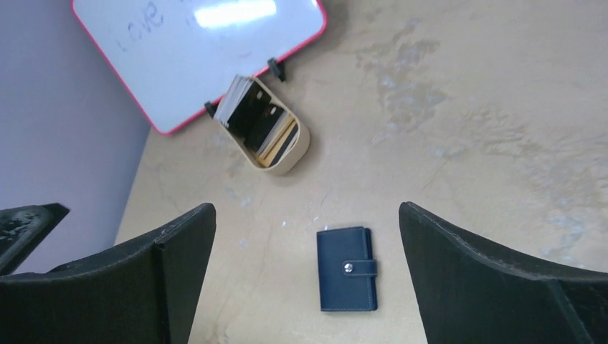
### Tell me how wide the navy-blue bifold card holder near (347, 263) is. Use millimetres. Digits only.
79

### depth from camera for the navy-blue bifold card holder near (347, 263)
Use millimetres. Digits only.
403

